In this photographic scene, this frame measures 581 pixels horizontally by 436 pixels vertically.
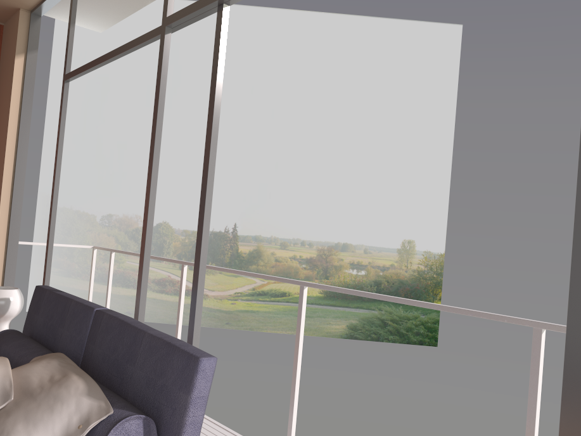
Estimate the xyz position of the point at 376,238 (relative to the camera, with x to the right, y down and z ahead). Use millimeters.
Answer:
(3363, 803, 21917)

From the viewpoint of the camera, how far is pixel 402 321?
71.5 ft

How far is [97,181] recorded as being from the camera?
71.9 feet

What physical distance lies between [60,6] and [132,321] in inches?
151

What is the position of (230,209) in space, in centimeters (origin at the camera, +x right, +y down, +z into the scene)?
(-234, -33, 2190)

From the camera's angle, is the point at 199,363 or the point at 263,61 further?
the point at 263,61

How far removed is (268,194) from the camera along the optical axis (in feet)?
72.0

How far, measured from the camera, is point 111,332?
6.99 feet

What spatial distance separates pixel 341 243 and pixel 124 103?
33.1 ft

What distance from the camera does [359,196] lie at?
21974mm

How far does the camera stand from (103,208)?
21.9 metres

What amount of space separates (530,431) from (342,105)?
2073 centimetres

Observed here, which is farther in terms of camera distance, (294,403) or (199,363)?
(294,403)

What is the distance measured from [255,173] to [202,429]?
61.5 feet

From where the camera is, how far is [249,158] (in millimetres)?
21991

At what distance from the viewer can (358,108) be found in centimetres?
2211

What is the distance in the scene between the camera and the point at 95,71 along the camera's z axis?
22062 millimetres

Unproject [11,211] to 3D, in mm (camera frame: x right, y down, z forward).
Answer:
(-2476, -59, 4985)

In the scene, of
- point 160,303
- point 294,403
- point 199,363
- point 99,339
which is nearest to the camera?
point 199,363

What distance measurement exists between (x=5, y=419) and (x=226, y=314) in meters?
20.3

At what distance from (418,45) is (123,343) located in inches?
874

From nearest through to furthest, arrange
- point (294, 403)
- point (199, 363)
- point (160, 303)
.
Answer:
point (199, 363) → point (294, 403) → point (160, 303)

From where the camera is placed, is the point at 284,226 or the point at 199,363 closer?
the point at 199,363
